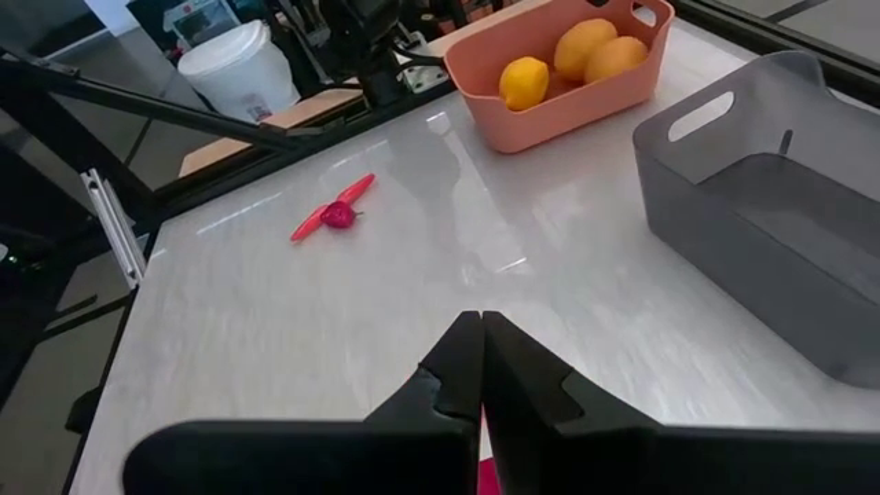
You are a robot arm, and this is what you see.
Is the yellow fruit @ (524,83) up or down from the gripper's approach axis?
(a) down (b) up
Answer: (b)
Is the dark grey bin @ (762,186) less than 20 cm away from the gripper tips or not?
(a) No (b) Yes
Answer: (a)
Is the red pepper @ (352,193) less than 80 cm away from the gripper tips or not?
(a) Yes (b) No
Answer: (a)
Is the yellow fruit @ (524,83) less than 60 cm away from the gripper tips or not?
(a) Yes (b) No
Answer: (a)
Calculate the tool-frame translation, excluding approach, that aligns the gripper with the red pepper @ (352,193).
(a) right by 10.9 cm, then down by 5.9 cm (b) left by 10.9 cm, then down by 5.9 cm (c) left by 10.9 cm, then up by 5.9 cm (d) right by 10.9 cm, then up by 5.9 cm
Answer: (b)
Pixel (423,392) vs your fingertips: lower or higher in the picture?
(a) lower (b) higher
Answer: (a)
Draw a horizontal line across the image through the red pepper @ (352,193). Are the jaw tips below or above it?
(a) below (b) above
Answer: (a)
